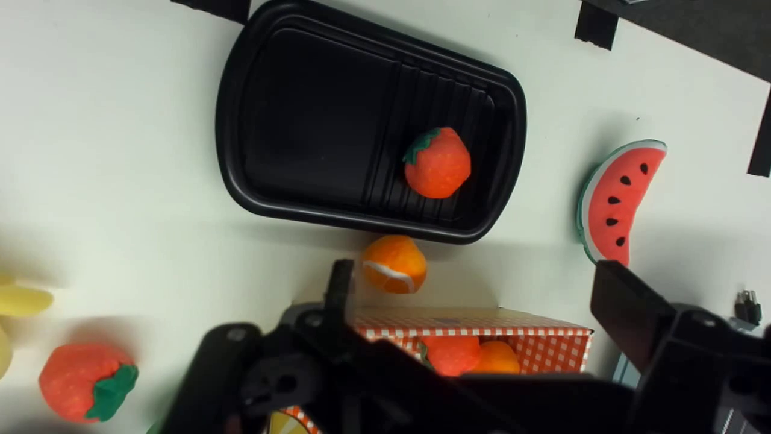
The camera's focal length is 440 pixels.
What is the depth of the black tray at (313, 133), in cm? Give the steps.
Real size ~ 25.4 cm
Opposite edges: (216, 98), (525, 143)
Size in the image = sqrt((525 - 216)**2 + (143 - 98)**2) = 312 px
Distance from the camera = focal length * real size / size in the image = 440 * 25.4 / 312 = 35.8 cm
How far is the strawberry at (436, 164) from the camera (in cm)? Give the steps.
Real size ~ 5.5 cm
Opposite edges: (412, 189), (461, 140)
Size in the image = sqrt((461 - 412)**2 + (189 - 140)**2) = 69 px
Distance from the camera = focal length * real size / size in the image = 440 * 5.5 / 69 = 35.1 cm
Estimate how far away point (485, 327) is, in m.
0.342
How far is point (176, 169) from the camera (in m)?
0.318
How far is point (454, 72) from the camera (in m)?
0.359
